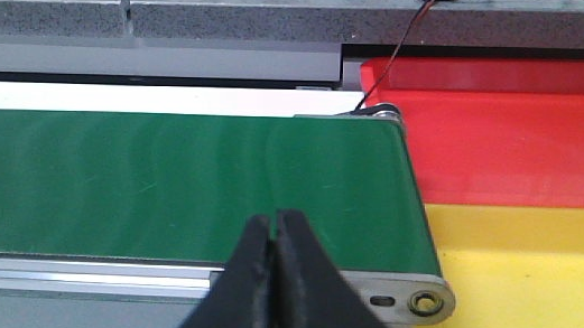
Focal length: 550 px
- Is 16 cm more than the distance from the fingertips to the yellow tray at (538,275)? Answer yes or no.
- No.
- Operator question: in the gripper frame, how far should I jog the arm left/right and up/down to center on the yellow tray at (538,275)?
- Right: 16.4 cm / down: 15.1 cm.
